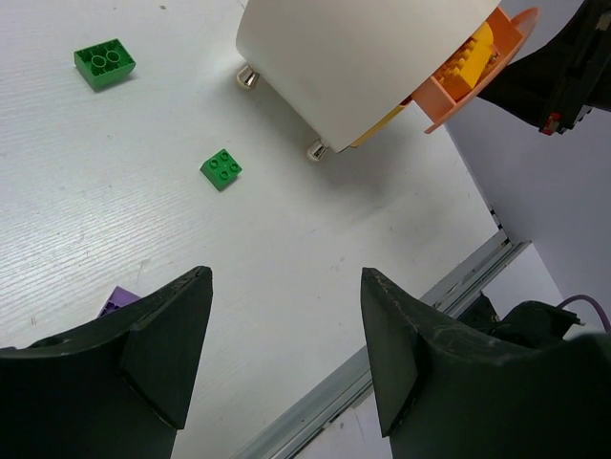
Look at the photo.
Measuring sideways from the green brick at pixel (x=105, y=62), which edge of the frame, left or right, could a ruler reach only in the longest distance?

Right

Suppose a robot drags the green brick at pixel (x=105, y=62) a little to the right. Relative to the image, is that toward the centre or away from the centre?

Toward the centre

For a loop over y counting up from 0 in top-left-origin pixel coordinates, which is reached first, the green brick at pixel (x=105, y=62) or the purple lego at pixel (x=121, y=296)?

The green brick

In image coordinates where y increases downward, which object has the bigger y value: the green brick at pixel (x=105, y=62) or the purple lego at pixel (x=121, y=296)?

The purple lego

